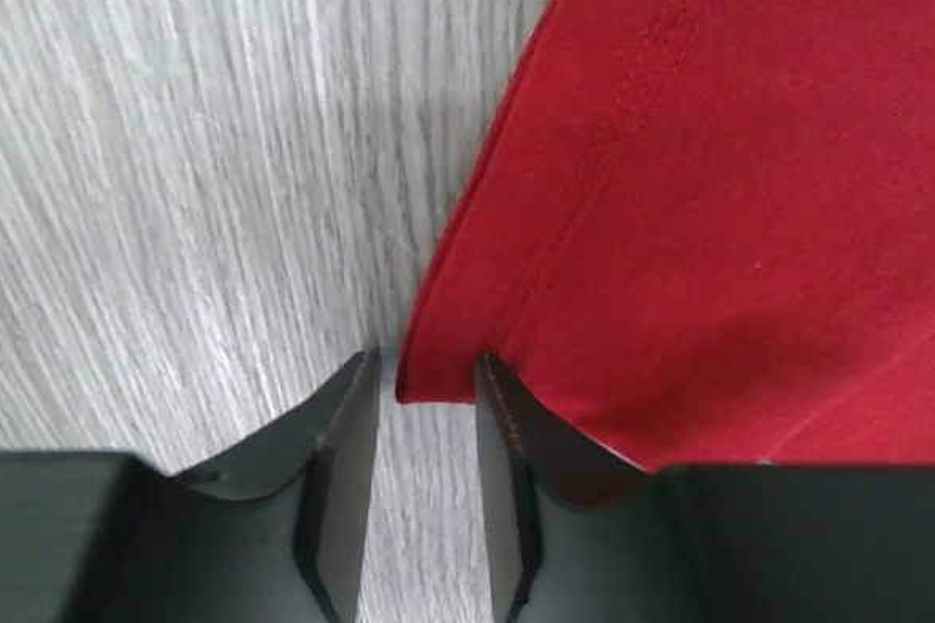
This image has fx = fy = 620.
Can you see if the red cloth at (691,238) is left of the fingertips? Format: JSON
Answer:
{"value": false}
